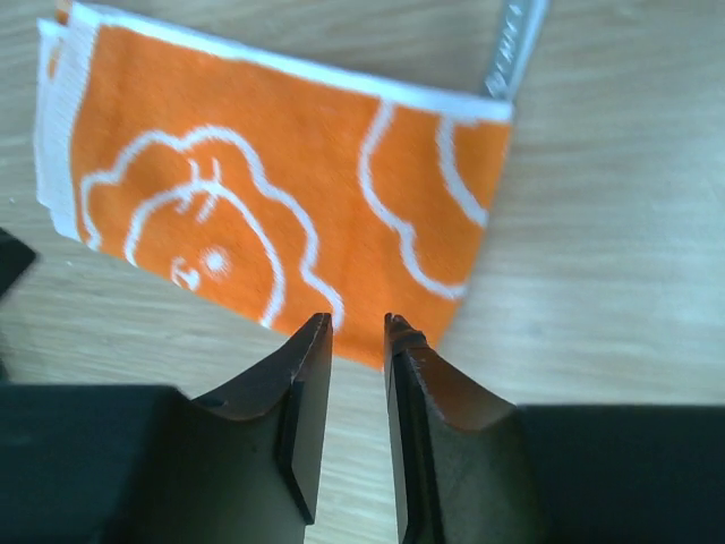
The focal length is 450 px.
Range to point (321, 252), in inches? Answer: about 8 inches
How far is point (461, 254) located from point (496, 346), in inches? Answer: about 2 inches
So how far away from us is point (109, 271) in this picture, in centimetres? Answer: about 30 centimetres
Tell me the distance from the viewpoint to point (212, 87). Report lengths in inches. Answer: about 8 inches
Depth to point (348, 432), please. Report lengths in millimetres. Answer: about 264 millimetres
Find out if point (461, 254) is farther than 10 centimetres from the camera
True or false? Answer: true
